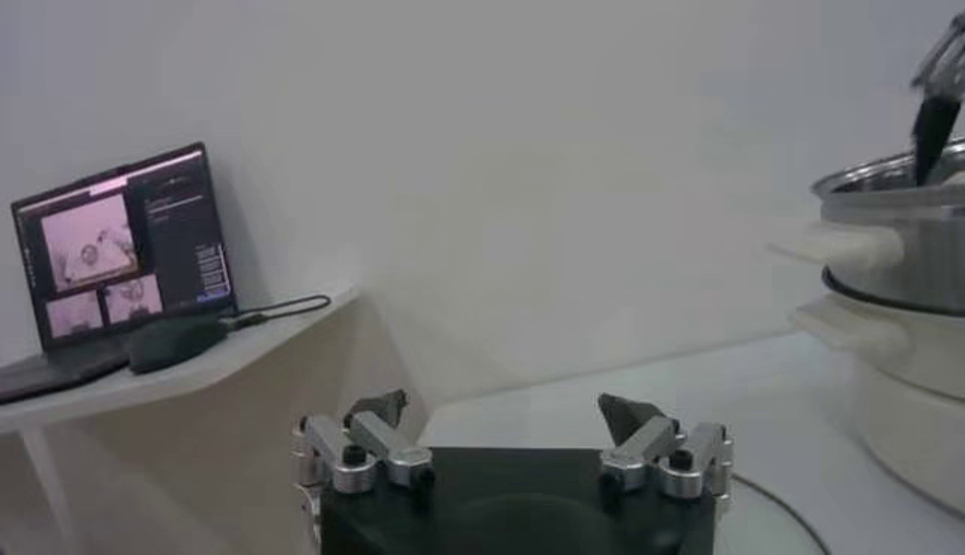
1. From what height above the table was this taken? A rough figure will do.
about 0.26 m
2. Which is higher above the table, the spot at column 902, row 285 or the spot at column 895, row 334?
the spot at column 902, row 285
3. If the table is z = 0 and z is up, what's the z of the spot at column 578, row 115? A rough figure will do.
about 0.34 m
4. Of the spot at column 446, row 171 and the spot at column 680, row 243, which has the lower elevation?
the spot at column 680, row 243
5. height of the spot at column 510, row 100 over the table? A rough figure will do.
about 0.38 m
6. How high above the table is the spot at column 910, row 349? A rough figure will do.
about 0.11 m
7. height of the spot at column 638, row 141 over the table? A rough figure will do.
about 0.28 m
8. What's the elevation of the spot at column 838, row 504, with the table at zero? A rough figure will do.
about 0.00 m
